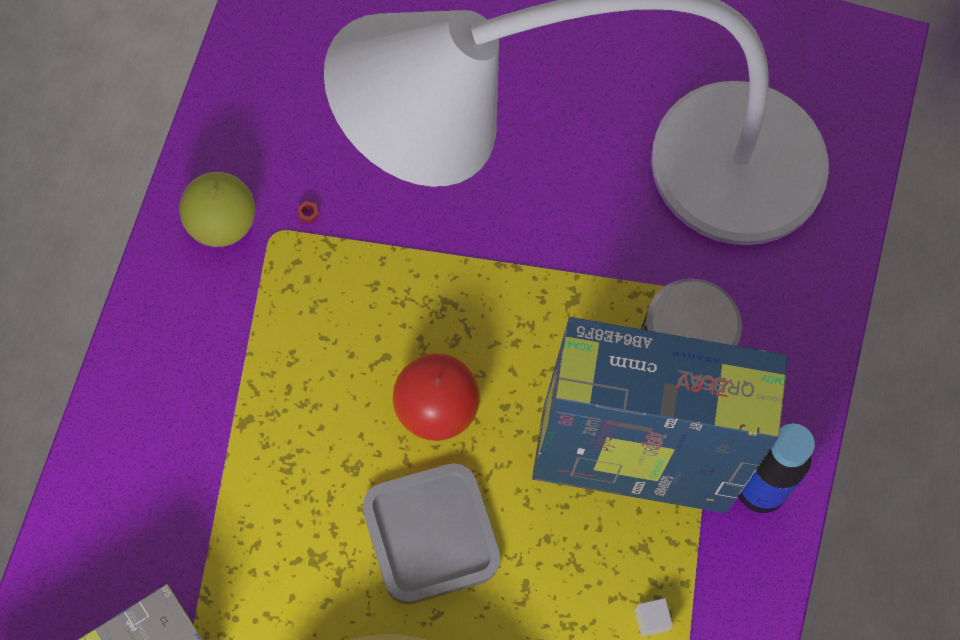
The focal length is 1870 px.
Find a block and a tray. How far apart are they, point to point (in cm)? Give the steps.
Block: at (653, 617), depth ≈ 144.4 cm
Tray: at (431, 533), depth ≈ 147.7 cm
Gap across the image ≈ 18.2 cm
Depth gap = 147.7 − 144.4 = 3.3 cm
Distance = √(gap across the image² + depth gap²) = √(18.2² + 3.3²) = 18.5 cm
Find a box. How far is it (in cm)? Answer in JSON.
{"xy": [658, 415], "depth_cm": 130.8}
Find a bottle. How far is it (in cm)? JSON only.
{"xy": [780, 470], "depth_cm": 141.1}
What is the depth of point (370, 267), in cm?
155.8
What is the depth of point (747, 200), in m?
1.58
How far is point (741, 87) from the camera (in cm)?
161.9
